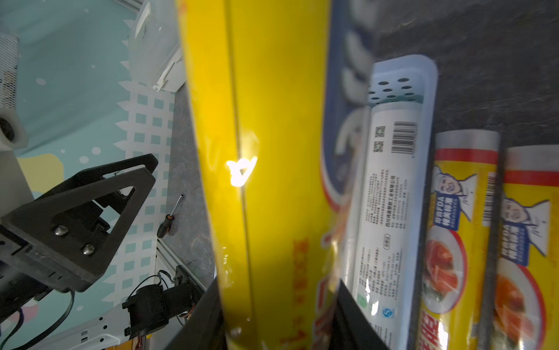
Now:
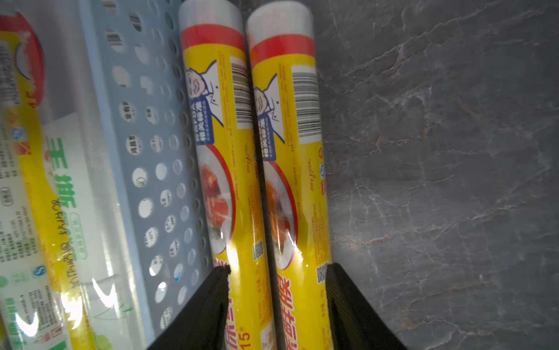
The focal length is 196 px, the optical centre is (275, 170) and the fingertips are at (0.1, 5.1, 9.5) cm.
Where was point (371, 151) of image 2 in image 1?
out of view
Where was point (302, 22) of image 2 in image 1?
out of view
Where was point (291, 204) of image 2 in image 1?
[540, 311]
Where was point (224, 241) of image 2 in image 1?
[444, 306]
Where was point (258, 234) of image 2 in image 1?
[477, 316]
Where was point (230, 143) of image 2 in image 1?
[473, 235]
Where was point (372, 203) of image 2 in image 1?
out of view
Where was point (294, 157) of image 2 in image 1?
[555, 272]
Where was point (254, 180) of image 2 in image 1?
[483, 267]
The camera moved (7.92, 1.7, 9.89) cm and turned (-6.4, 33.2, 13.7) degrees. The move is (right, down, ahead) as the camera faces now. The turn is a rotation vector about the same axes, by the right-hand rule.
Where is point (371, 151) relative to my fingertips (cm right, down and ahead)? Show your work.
Same point in image 1: out of view, so can't triangulate
Depth ≈ 14.4 cm
Right of the camera = (x − centre x) × depth / focal length = (371 − 275) × 14.4 / 196 = 7.1 cm
Down from the camera = (y − centre y) × depth / focal length = (151 − 170) × 14.4 / 196 = -1.4 cm
From the fingertips = (right, down, depth) − fingertips = (7.1, -1.4, 14.4) − (0.1, 5.1, 9.5) = (7.0, -6.5, 4.9) cm
Is that point where the fingertips would close? no
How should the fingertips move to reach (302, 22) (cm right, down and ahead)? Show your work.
Same point in image 1: out of view, so can't triangulate
Depth ≈ 11.5 cm
Right of the camera ≈ 1.6 cm
Down from the camera ≈ -8.1 cm
From the fingertips = (right, down, depth) − fingertips = (1.6, -8.1, 11.5) − (0.1, 5.1, 9.5) = (1.5, -13.2, 2.0) cm
Is that point where the fingertips would close? no
